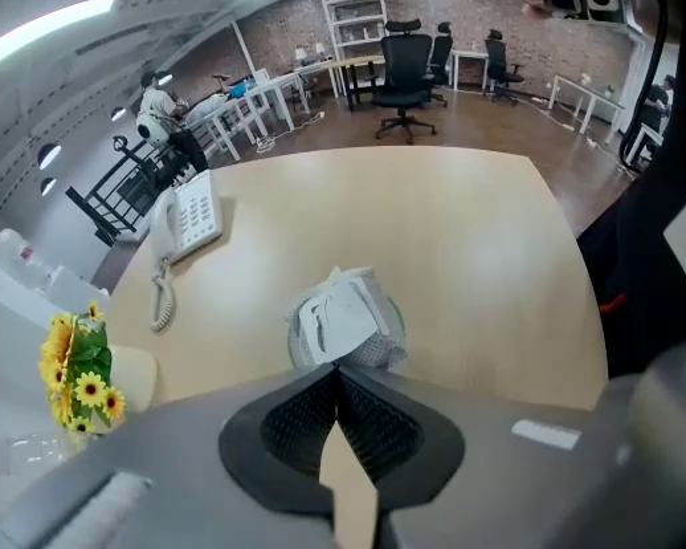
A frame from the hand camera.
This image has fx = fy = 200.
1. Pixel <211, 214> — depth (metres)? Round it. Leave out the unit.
0.35
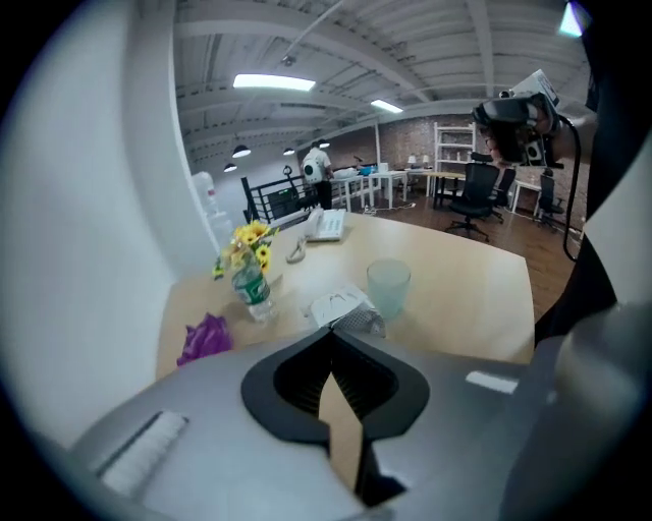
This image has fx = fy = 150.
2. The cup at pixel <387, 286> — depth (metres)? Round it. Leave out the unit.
0.25
